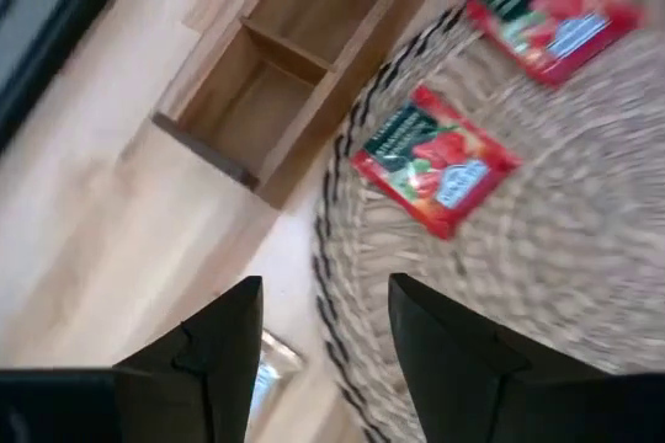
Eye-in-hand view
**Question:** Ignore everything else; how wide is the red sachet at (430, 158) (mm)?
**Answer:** Around 73 mm.

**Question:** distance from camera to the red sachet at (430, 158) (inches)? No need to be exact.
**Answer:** Around 9 in.

